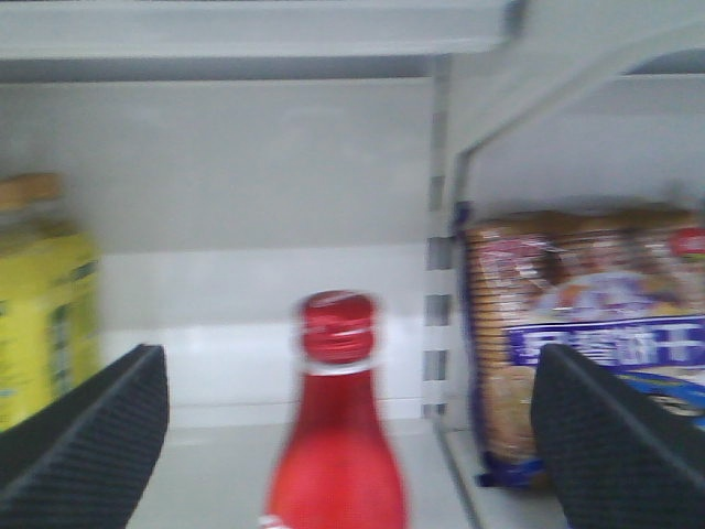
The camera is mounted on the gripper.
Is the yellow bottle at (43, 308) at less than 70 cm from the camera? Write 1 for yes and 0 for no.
1
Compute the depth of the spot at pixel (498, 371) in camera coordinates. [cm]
37.7 cm.
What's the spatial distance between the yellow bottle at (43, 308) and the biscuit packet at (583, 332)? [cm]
34.4 cm.
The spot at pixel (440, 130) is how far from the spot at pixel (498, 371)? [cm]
18.4 cm.
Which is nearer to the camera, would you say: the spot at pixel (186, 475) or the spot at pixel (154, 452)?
The spot at pixel (154, 452).
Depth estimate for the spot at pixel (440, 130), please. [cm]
42.1 cm.
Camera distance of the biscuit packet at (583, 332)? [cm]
36.8 cm.
